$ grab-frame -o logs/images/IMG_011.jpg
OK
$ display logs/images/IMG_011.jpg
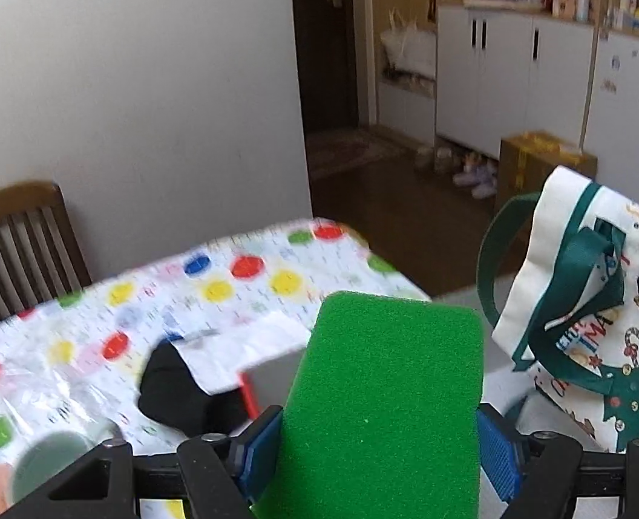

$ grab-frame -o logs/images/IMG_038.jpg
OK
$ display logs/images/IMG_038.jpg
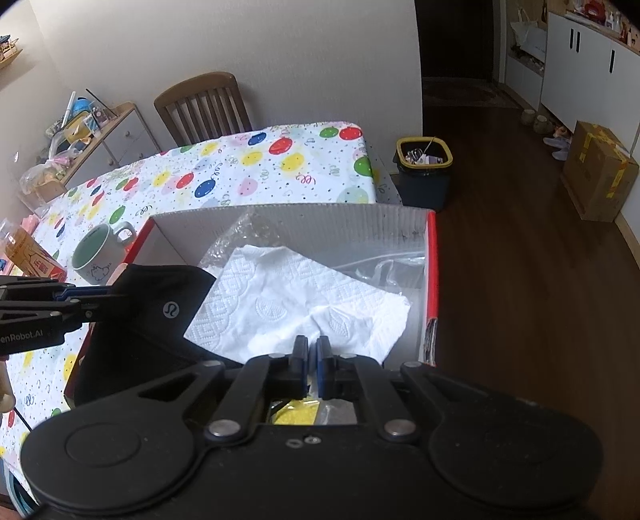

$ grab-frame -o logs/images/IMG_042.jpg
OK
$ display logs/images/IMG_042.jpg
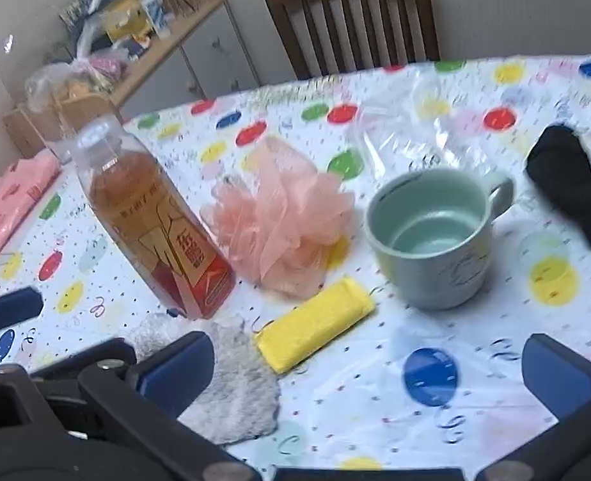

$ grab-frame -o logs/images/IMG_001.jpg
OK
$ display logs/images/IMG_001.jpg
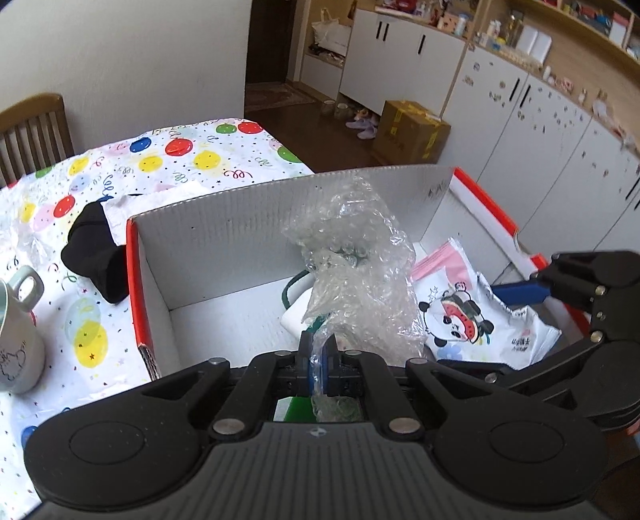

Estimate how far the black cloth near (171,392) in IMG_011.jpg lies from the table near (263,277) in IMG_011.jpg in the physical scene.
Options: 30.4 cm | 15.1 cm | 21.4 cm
21.4 cm
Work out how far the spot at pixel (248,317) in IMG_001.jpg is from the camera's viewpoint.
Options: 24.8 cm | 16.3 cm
24.8 cm
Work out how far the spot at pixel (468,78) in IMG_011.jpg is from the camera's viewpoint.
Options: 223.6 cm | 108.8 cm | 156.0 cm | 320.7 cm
223.6 cm
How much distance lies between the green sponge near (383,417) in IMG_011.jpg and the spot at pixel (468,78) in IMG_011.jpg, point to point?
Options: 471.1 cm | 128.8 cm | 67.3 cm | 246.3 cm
246.3 cm
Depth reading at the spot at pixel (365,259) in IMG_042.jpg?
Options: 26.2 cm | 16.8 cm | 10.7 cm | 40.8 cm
40.8 cm
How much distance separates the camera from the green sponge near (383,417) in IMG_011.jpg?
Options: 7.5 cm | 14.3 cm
14.3 cm
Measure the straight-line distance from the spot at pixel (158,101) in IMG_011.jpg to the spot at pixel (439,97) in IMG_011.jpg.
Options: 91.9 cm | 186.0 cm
186.0 cm
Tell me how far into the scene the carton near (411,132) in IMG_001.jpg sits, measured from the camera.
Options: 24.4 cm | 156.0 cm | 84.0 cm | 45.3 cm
156.0 cm
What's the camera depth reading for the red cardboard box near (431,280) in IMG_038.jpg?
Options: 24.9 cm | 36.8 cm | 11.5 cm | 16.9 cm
16.9 cm
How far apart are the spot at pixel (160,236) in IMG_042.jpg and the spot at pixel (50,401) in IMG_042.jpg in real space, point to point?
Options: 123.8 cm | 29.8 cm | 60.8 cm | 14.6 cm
29.8 cm
